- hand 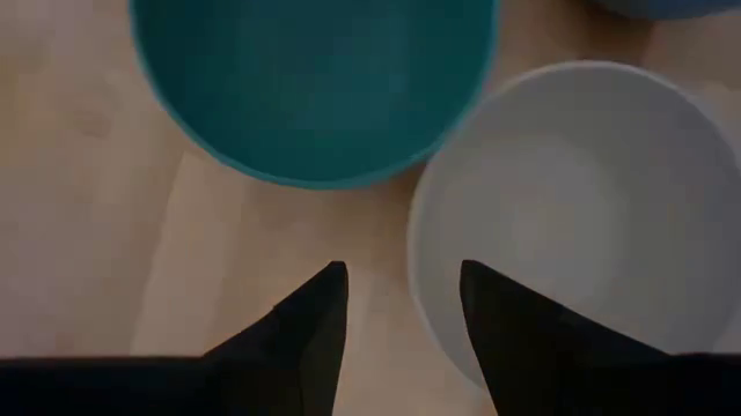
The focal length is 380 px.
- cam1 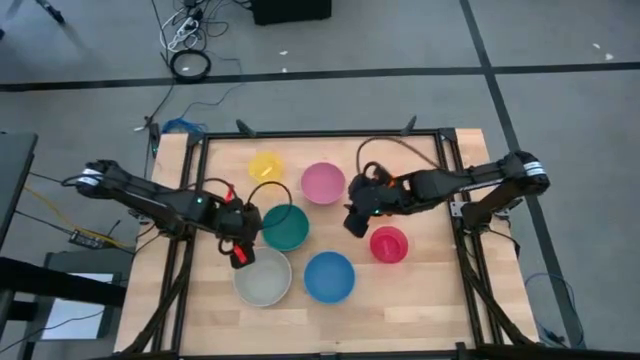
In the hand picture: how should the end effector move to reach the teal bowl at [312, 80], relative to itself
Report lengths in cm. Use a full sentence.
To bring the fingertips to the teal bowl at [312, 80], the gripper must move 4.3 centimeters left, 5.3 centimeters up and 11.7 centimeters forward.
